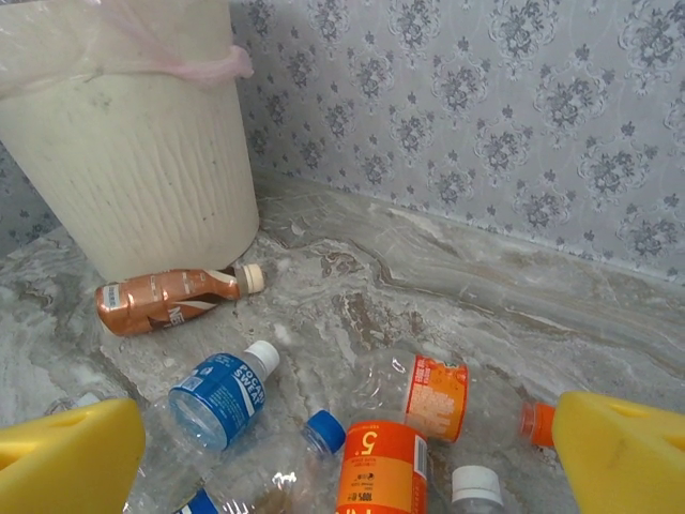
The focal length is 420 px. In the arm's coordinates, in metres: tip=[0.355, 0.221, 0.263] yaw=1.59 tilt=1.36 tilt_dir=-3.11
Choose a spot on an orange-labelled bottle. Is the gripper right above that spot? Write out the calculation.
Orange-labelled bottle: pixel (385, 471)
Spot straight below the gripper: below the picture
Error right in the picture: about 0.009 m
Error up in the picture: about 0.072 m
Picture right, in the arm's axes = (cos(yaw), sin(yaw)) = (cos(1.59), sin(1.59)) = (-0.019, 1.000)
Picture up, in the arm's axes = (-sin(yaw), cos(yaw)) = (-1.000, -0.019)
Move = error right * picture right + error up * picture up = 0.009 * (-0.019, 1.000) + 0.072 * (-1.000, -0.019) = (-0.072, 0.008) m
New position = tip + move = (0.355, 0.221) + (-0.072, 0.008) = (0.283, 0.229) m
Distance to move = sqrt((-0.072)^2 + 0.008^2) = 0.072 m
Lined up (within 0.02 m)? 0.072 >= 0.02, so no
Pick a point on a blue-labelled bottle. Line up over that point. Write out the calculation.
Blue-labelled bottle: pixel (219, 397)
Spot straight below the gripper: below the picture
Error right in the picture: about -0.107 m
Error up in the picture: about 0.128 m
Picture right, in the arm's axes = (cos(yaw), sin(yaw)) = (cos(1.59), sin(1.59)) = (-0.019, 1.000)
Picture up, in the arm's axes = (-sin(yaw), cos(yaw)) = (-1.000, -0.019)
Move = error right * picture right + error up * picture up = -0.107 * (-0.019, 1.000) + 0.128 * (-1.000, -0.019) = (-0.126, -0.109) m
New position = tip + move = (0.355, 0.221) + (-0.126, -0.109) = (0.229, 0.112) m
Distance to move = sqrt((-0.126)^2 + (-0.109)^2) = 0.167 m
Lined up before the move (within 0.02 m)? 0.167 >= 0.02, so no
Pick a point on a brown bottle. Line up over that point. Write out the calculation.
Brown bottle: pixel (162, 301)
Spot straight below the gripper: below the picture
Error right in the picture: about -0.196 m
Error up in the picture: about 0.251 m
Picture right, in the arm's axes = (cos(yaw), sin(yaw)) = (cos(1.59), sin(1.59)) = (-0.019, 1.000)
Picture up, in the arm's axes = (-sin(yaw), cos(yaw)) = (-1.000, -0.019)
Move = error right * picture right + error up * picture up = -0.196 * (-0.019, 1.000) + 0.251 * (-1.000, -0.019) = (-0.247, -0.201) m
New position = tip + move = (0.355, 0.221) + (-0.247, -0.201) = (0.108, 0.020) m
Distance to move = sqrt((-0.247)^2 + (-0.201)^2) = 0.318 m
Lined up before the move (within 0.02 m)? 0.318 >= 0.02, so no
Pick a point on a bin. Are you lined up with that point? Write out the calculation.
Bin: pixel (130, 161)
Spot straight below the gripper: below the picture
Error right in the picture: about -0.194 m
Error up in the picture: about 0.294 m
Picture right, in the arm's axes = (cos(yaw), sin(yaw)) = (cos(1.59), sin(1.59)) = (-0.019, 1.000)
Picture up, in the arm's axes = (-sin(yaw), cos(yaw)) = (-1.000, -0.019)
Move = error right * picture right + error up * picture up = -0.194 * (-0.019, 1.000) + 0.294 * (-1.000, -0.019) = (-0.290, -0.200) m
New position = tip + move = (0.355, 0.221) + (-0.290, -0.200) = (0.065, 0.021) m
Distance to move = sqrt((-0.290)^2 + (-0.200)^2) = 0.352 m
Lined up (within 0.02 m)? 0.352 >= 0.02, so no
